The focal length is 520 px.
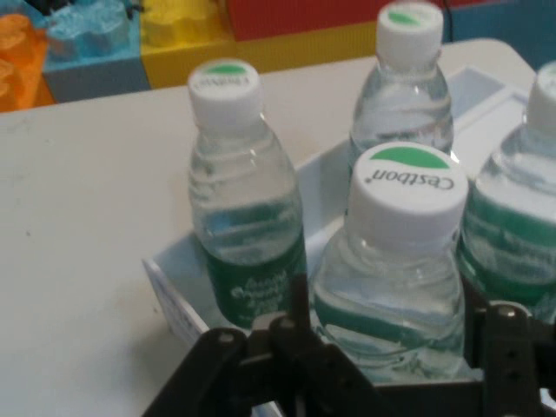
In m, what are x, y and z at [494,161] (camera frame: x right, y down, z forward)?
(0.103, -0.022, 0.253)

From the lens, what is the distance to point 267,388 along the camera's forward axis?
13.6 cm

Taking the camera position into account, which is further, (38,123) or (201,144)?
(38,123)

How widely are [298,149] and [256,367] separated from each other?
0.378m

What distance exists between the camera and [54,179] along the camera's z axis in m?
0.484

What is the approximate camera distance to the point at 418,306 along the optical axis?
155mm

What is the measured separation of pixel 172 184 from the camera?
1.544ft

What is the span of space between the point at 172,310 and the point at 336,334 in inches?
6.76

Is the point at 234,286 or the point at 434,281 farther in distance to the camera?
the point at 234,286

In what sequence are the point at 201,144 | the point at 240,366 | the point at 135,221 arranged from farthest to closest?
the point at 135,221
the point at 201,144
the point at 240,366

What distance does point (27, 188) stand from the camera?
0.478 m

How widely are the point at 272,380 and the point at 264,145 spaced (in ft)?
0.448

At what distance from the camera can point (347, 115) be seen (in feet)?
1.740

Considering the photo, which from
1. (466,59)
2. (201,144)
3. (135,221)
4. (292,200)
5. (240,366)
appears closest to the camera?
(240,366)

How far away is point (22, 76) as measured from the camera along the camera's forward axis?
0.815m

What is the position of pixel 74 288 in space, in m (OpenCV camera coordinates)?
(-0.153, 0.061, 0.396)

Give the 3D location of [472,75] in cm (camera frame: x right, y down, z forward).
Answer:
(15.6, -10.7, 42.8)

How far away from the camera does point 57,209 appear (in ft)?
1.495

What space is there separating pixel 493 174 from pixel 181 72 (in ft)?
2.282

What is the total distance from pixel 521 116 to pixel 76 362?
1.176 feet

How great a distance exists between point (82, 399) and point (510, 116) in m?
0.353

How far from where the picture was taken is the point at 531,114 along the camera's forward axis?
227 millimetres

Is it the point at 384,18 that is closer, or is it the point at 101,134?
the point at 384,18
